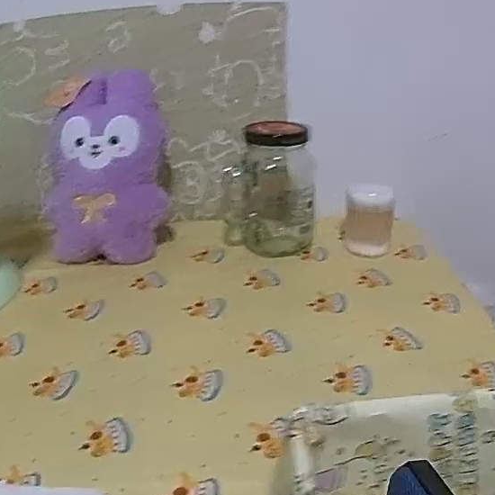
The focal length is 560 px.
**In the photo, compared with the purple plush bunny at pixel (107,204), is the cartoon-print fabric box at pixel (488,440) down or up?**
Down.

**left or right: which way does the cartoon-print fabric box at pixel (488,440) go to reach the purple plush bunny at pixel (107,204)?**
Left.

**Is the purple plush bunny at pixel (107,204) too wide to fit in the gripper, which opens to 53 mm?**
Yes.

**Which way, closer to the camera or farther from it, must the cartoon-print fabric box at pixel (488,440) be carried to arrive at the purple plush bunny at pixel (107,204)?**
Farther.

